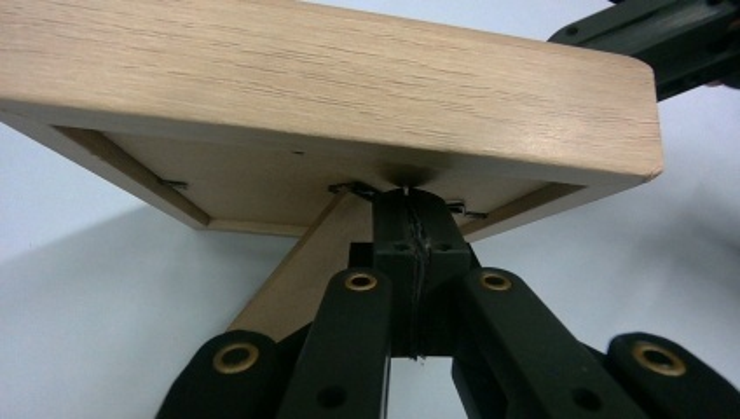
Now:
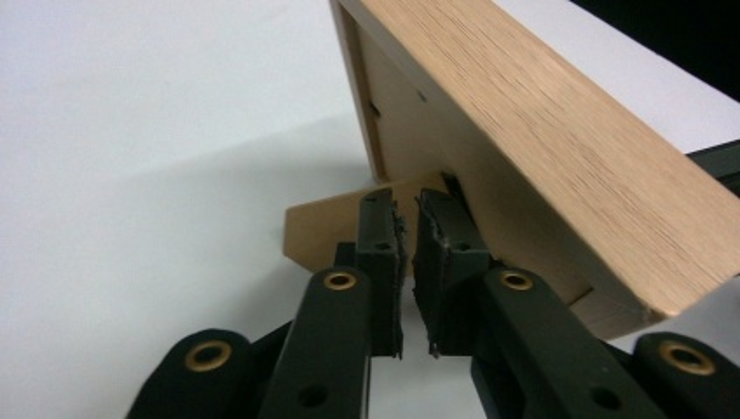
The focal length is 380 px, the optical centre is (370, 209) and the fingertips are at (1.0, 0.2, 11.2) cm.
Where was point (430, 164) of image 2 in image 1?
[314, 180]
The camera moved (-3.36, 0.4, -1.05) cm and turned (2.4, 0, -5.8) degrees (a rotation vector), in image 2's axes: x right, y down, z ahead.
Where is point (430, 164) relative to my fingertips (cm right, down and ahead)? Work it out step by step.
Match in image 1: (314, 180)
Lens distortion: small
With the camera's turn undone = (314, 180) rotated by (-2.4, 0, 5.8) degrees = (317, 190)
Parallax in x = 317 − 430 = -113 px
Pixels from centre = 317 − 370 = -53 px
Depth = (focal length × move right − pixels from centre × move ahead) / parallax = (380 × (-3.36) − (-53) × (-1.05)) / (-113) = (-1276.8 − 55.65) / (-113) = -1332.45 / (-113) = 11.8 cm
Right of the camera = (x − centre x) × depth / focal length = (430 − 370) × 11.8 / 380 = 1.9 cm
Down from the camera = (y − centre y) × depth / focal length = (164 − 209) × 11.8 / 380 = -1.4 cm
Offset = (right, down, depth) − fingertips = (1.9, -1.4, 11.8) − (1.0, 0.2, 11.2) = (0.9, -1.6, 0.6) cm
If I closed now, would that point be between the fingertips? maybe
